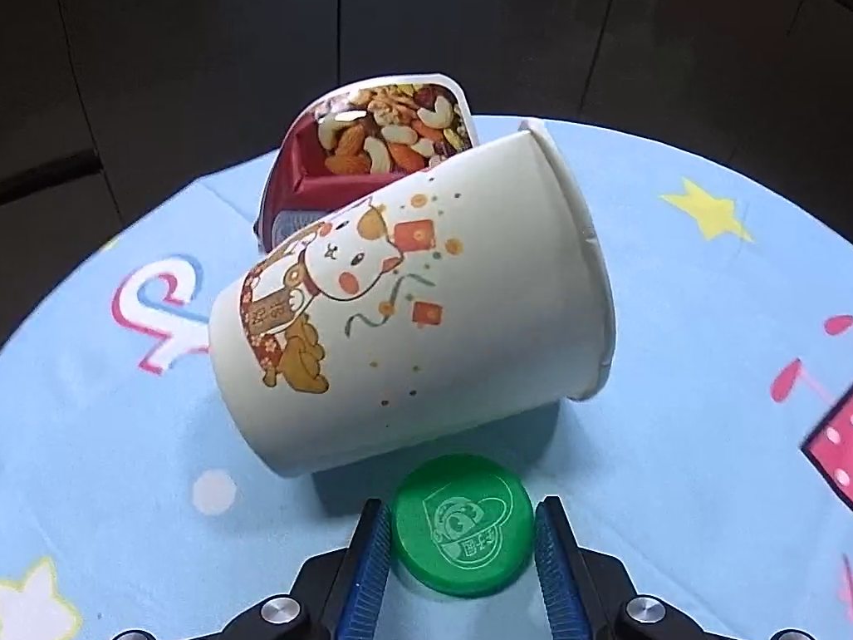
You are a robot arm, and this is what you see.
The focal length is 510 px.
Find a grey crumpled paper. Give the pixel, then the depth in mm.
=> This image doesn't seem to have a grey crumpled paper in it.
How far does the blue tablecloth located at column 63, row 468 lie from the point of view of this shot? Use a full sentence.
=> The distance from the camera to the blue tablecloth located at column 63, row 468 is 121 mm.
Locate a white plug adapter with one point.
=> I can't answer that: there isn't a white plug adapter in the photo.
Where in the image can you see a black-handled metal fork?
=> I don't see any black-handled metal fork in this image.
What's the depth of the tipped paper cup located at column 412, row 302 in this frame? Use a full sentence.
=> The distance from the camera to the tipped paper cup located at column 412, row 302 is 92 mm.
